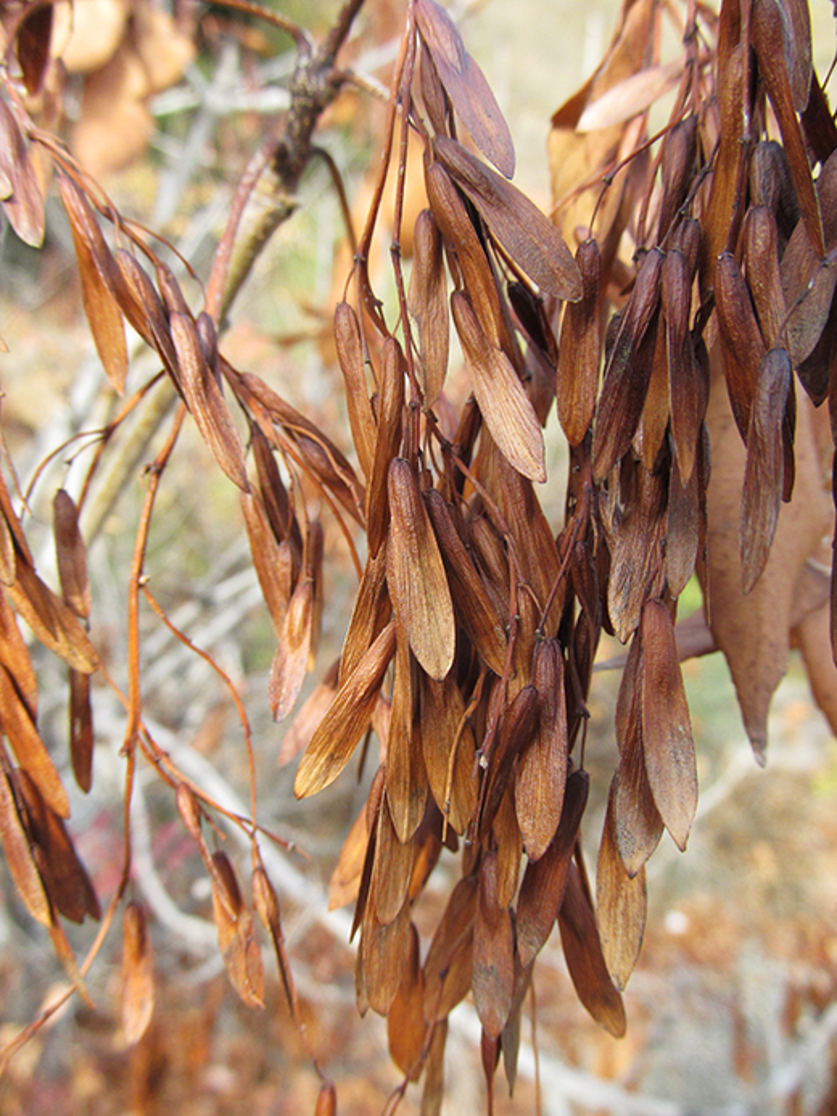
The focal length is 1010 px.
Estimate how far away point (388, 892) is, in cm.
14.4
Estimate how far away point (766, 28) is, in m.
0.137
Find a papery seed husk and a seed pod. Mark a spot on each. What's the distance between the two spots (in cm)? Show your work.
Papery seed husk: at (667, 723), depth ≈ 13.9 cm
Seed pod: at (419, 575), depth ≈ 13.8 cm
Gap across the image ≈ 4.0 cm
Depth gap = 13.9 − 13.8 = 0.1 cm
Total distance = √(gap across the image² + depth gap²) = √(4.0² + 0.1²) = 4.0 cm
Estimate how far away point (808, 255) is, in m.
0.138
